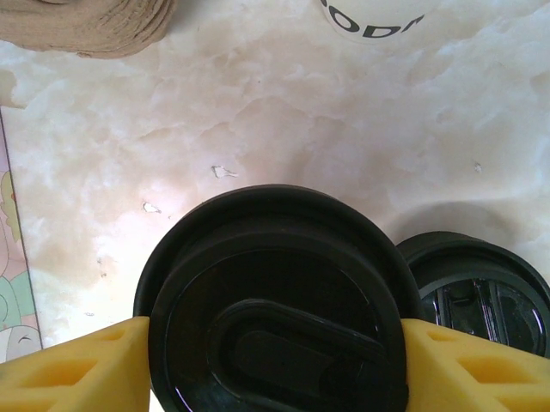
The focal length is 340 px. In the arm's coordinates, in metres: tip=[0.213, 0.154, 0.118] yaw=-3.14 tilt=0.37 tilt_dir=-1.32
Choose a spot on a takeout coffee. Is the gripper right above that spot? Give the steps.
Takeout coffee: at (275, 300)
Going straight down, the gripper lands at: (277, 337)
Offset right in the picture ≈ 0.000 m
Offset up in the picture ≈ 0.012 m
Picture right, in the arm's axes = (cos(yaw), sin(yaw)) = (cos(-3.14), sin(-3.14)) = (-1.000, -0.002)
Picture up, in the arm's axes = (-sin(yaw), cos(yaw)) = (0.002, -1.000)
Move = offset right × picture right + offset up × picture up = 0.000 × (-1.000, -0.002) + 0.012 × (0.002, -1.000) = (0.000, -0.012) m
New position = tip + move = (0.213, 0.154) + (0.000, -0.012) = (0.213, 0.142) m
Length of the move = √(0.000² + (-0.012)²) = 0.012 m
Lined up (within 0.02 m)? 0.012 < 0.02, so yes
